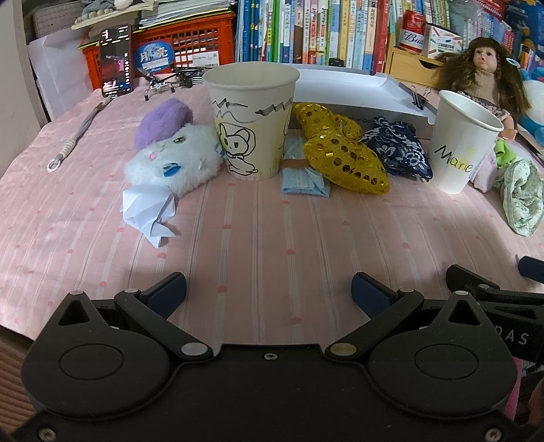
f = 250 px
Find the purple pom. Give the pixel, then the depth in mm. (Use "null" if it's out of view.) (163,121), 197 millimetres
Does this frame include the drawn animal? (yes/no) yes
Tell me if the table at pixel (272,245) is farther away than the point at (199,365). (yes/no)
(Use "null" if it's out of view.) yes
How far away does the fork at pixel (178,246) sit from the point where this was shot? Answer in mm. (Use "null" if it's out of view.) null
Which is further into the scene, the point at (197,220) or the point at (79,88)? the point at (79,88)
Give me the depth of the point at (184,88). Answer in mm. 419 millimetres
